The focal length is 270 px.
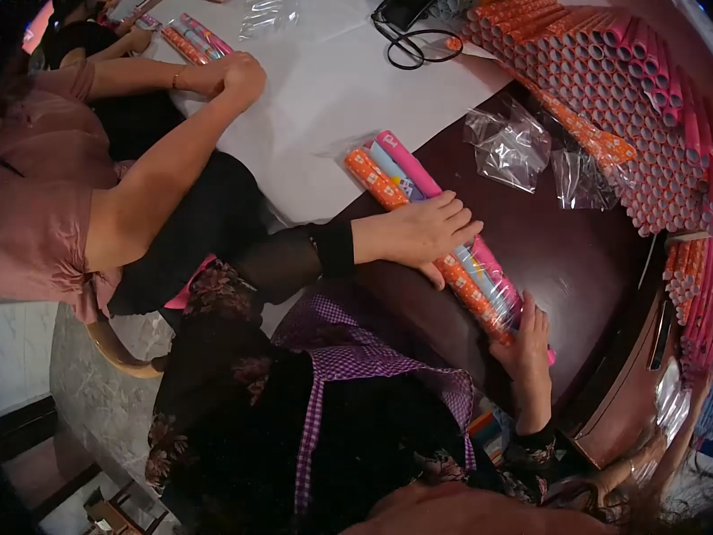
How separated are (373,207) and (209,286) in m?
0.263

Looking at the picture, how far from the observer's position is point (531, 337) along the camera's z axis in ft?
1.040

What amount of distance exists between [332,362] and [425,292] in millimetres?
189

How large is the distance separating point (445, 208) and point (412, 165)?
0.081m

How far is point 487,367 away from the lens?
0.381 m

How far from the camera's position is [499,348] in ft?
1.159

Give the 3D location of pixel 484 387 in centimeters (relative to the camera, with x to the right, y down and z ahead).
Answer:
(20.7, 19.7, 38.4)

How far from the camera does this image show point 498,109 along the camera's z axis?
1.340 feet

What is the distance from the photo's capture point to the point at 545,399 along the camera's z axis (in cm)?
30.1

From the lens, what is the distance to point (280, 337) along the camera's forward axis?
52.7cm

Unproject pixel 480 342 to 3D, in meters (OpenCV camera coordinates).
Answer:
(0.191, 0.116, 0.381)

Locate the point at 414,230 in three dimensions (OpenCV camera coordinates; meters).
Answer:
(0.073, -0.047, 0.335)

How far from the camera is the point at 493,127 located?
39.8 centimetres

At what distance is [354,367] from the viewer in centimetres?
28.1

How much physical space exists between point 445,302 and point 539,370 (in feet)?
0.599

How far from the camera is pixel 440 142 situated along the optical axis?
15.89 inches
